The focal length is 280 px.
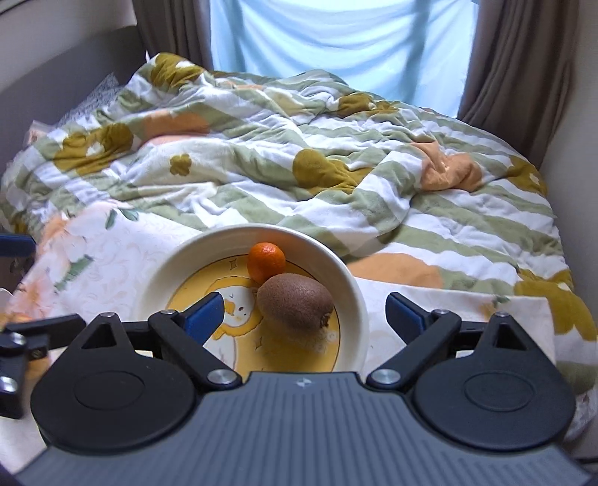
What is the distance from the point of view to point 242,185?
2.098 feet

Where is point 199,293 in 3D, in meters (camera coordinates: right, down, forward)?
(-0.098, 0.061, 0.248)

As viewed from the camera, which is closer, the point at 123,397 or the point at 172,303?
the point at 123,397

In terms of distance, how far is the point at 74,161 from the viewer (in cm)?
68.0

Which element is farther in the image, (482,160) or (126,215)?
(482,160)

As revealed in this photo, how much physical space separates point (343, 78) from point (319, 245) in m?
1.226

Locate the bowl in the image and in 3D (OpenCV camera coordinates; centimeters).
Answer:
[347, 284], at (3.7, 4.5, 22.6)

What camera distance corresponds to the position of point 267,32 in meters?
1.143

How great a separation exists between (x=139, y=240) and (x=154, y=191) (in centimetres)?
38.8

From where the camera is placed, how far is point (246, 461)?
0.109 ft

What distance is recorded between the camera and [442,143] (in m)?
0.778

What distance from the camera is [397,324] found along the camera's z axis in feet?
0.381

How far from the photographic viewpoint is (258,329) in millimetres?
226

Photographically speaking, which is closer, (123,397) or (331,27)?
(123,397)

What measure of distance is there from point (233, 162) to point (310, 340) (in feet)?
1.759

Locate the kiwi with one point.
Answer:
(295, 301)

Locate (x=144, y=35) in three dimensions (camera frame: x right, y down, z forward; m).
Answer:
(-0.867, -1.071, 1.068)

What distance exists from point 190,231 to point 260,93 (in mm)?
648

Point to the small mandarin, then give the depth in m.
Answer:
(266,261), 0.239 m

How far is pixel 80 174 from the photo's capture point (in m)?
0.679
